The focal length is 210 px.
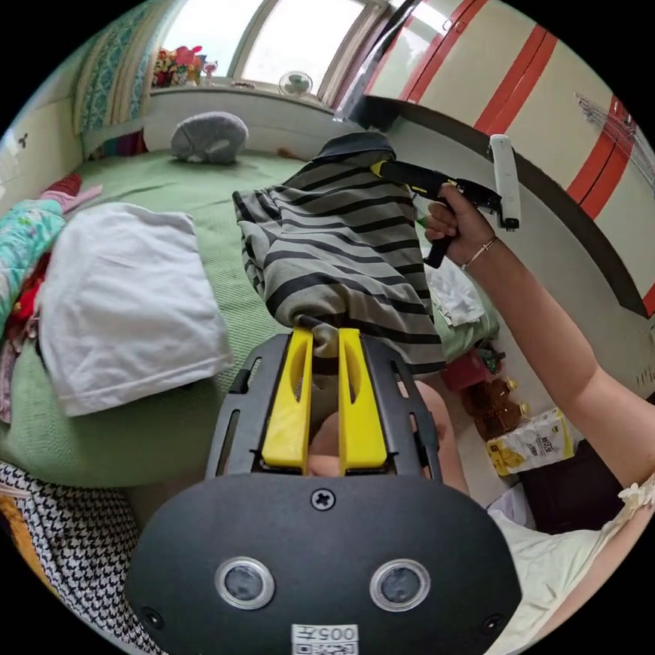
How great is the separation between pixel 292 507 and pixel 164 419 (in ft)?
1.258

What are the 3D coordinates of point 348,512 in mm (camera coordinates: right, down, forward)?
(6, 48, 41)

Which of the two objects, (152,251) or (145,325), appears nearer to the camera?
(145,325)

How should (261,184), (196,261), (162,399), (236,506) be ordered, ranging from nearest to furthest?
(236,506)
(162,399)
(196,261)
(261,184)

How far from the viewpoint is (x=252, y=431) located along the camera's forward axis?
0.218ft

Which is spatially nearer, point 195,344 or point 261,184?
point 195,344

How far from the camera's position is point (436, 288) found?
77.9cm

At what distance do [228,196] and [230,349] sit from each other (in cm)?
72.8

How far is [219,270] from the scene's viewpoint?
0.487 m

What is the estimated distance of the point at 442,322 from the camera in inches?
27.80

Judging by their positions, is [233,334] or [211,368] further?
[233,334]

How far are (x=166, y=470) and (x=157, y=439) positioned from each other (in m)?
0.073

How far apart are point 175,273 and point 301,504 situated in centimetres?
42.2

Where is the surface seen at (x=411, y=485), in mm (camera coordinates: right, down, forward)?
(24, 44, 47)

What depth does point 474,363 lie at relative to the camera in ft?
3.538

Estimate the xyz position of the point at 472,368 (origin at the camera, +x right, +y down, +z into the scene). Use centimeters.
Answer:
(88.8, 24.1, 109.4)

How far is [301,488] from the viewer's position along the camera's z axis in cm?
4.7

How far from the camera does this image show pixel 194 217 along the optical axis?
22.25 inches

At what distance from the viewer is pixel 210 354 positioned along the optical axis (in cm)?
29.9

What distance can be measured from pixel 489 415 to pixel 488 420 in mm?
43

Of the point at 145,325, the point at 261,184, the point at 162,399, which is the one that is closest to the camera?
the point at 145,325

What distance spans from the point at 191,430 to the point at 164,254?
33.9 cm

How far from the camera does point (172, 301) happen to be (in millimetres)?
287
